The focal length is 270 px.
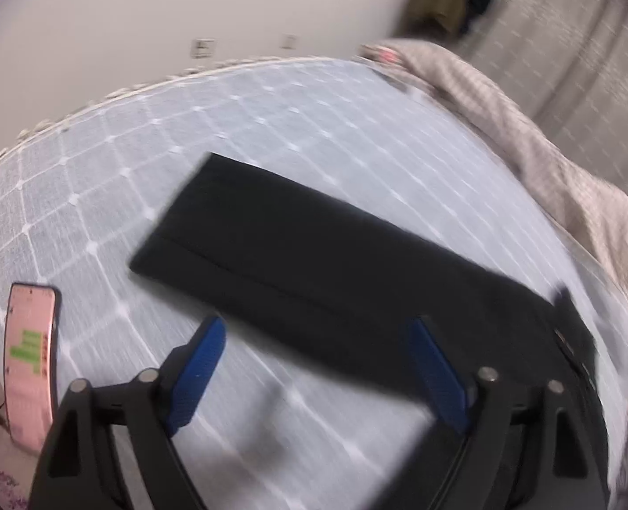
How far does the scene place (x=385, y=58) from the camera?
0.673 meters

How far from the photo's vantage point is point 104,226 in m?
0.214

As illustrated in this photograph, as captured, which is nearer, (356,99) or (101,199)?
(101,199)

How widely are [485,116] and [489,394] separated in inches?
33.17

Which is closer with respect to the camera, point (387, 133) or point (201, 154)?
point (201, 154)

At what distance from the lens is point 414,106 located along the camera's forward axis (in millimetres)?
644

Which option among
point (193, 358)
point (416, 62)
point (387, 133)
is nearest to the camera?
point (193, 358)

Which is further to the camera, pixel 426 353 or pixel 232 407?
pixel 232 407

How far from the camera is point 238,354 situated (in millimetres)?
201

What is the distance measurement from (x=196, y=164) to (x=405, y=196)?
29.3cm

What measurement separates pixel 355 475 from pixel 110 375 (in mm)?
213

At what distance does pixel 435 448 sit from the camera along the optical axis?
187mm

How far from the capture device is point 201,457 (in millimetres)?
146

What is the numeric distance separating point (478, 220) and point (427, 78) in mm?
533

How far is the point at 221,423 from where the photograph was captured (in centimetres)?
16.7

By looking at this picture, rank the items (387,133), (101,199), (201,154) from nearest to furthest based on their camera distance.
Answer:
(101,199) → (201,154) → (387,133)

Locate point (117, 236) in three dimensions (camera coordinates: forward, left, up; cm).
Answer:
(21.3, 19.3, 1.7)

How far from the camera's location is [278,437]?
0.568ft

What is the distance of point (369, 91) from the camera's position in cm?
59.5

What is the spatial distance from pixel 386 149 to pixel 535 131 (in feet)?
1.947

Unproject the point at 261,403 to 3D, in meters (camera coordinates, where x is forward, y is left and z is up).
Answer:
(0.185, 0.041, -0.116)

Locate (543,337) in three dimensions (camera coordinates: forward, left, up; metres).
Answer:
(0.291, -0.355, -0.129)

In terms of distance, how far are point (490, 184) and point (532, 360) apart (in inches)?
17.00
